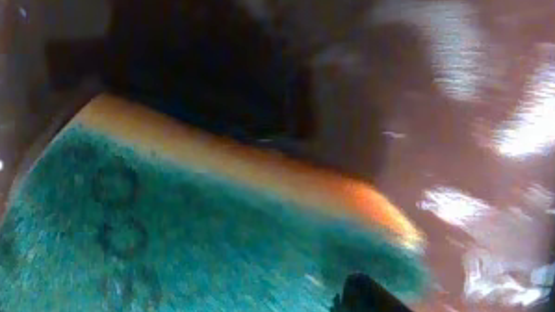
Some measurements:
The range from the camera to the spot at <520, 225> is 140mm.
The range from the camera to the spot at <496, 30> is 125mm.
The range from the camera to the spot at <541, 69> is 129mm.
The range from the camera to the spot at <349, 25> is 119mm.
